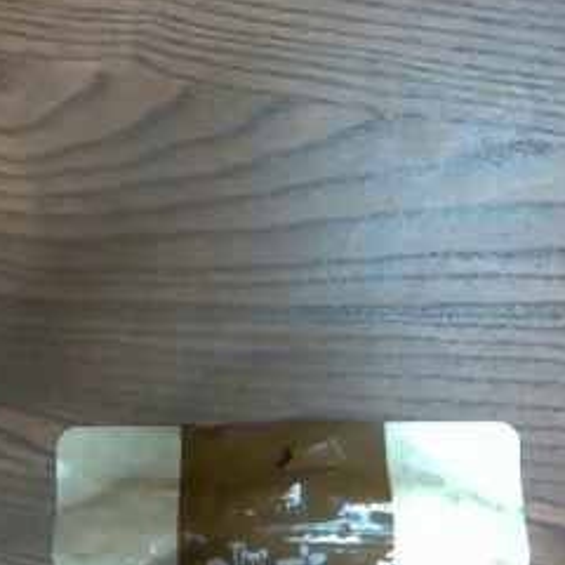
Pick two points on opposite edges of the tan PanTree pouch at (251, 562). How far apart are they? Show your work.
True size ~ 15.5 cm
Opposite edges: (55, 562), (526, 562)
Size in pixels = 526 - 55 = 471 px
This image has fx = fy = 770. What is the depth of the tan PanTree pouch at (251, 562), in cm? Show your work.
Distance = focal length * true size / size in pixels = 770 * 15.5 / 471 = 25.3 cm
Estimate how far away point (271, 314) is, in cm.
26.1
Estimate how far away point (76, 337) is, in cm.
26.9
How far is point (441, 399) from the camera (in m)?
0.257
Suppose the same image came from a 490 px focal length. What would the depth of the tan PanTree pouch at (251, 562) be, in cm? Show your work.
Distance = focal length * true size / size in pixels = 490 * 15.5 / 471 = 16.1 cm
